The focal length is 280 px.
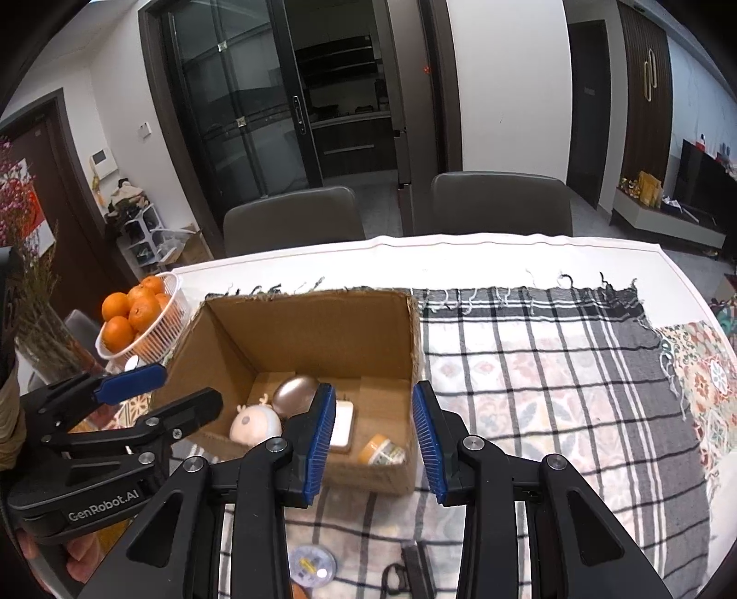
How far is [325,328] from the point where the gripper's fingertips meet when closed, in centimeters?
16.7

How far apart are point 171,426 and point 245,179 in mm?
1682

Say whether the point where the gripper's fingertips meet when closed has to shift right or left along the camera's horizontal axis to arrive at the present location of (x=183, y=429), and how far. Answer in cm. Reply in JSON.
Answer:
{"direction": "left", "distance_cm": 8.8}

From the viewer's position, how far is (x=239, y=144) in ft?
4.047

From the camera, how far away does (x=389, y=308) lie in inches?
9.99

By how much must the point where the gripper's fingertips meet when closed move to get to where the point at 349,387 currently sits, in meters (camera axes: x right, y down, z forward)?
(-0.030, 0.050, 0.217)

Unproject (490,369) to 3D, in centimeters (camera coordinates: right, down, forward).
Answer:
(15.2, 6.7, 34.0)

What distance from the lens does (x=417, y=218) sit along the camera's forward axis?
1664 mm

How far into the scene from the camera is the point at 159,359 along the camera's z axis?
0.437m

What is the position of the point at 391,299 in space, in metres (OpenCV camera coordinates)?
(0.016, -0.016, 0.245)

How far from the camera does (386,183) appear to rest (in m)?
2.791

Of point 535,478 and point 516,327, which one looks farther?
point 516,327

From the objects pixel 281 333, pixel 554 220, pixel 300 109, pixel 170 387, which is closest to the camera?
pixel 170 387

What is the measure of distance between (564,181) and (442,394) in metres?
1.470

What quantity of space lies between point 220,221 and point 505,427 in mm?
1928

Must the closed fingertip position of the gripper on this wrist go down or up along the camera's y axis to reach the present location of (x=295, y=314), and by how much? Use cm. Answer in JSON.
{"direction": "up", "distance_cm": 4.0}

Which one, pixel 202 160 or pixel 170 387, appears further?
pixel 202 160

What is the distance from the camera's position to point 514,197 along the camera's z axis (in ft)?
1.845

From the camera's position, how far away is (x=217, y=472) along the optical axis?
0.213ft

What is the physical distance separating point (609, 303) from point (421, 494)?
17.29 inches

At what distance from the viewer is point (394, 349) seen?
0.975ft

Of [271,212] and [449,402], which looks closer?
[449,402]

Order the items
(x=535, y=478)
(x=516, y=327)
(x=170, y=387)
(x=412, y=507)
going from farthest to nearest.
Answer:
(x=516, y=327) → (x=412, y=507) → (x=170, y=387) → (x=535, y=478)

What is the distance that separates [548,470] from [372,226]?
2.215 m

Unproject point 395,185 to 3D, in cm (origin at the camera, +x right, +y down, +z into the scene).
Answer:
(23.4, -136.5, 271.3)

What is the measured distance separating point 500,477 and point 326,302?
0.218 meters

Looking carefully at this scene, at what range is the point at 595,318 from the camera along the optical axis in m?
0.362
